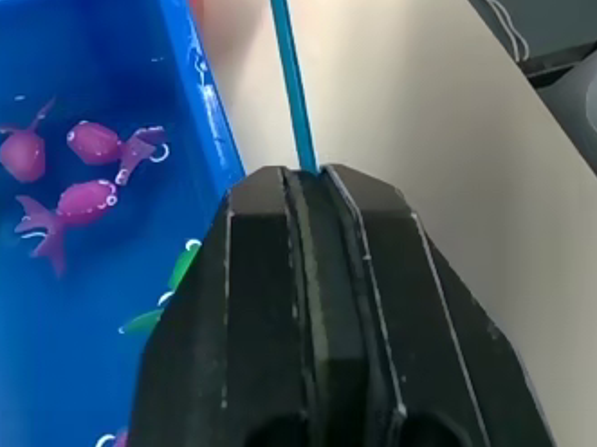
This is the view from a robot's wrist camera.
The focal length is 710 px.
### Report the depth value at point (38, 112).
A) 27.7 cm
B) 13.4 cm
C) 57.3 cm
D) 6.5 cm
A)

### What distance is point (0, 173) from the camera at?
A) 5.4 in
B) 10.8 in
B)

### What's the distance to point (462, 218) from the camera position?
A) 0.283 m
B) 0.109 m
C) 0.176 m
A)

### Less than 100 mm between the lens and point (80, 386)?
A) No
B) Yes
A)

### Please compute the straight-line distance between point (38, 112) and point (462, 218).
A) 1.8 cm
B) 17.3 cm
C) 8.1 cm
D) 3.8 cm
B)

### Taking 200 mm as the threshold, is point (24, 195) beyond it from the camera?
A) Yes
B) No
A)

